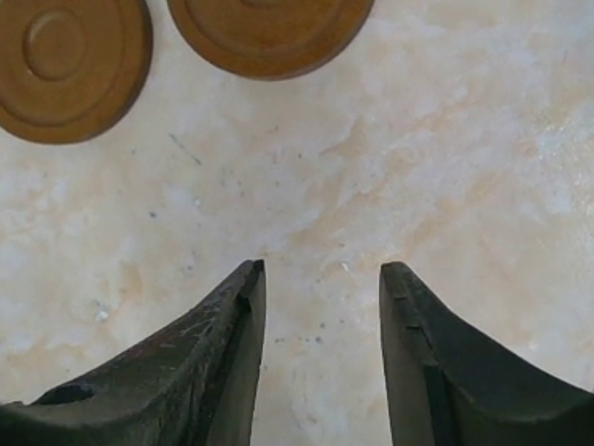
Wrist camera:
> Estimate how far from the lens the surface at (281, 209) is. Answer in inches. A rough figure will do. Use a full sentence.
From the lens, the surface at (281, 209) is about 12 in away.
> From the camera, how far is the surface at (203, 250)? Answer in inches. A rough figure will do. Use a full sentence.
The range from the camera to the surface at (203, 250) is 13 in.
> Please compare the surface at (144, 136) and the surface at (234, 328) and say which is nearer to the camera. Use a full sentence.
Measured from the camera, the closer of the surface at (144, 136) and the surface at (234, 328) is the surface at (234, 328).
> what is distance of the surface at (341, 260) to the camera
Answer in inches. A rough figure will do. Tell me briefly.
The surface at (341, 260) sits 12 in from the camera.
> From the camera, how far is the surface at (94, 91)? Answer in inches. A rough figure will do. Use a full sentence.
The z-distance from the camera to the surface at (94, 91) is 13 in.
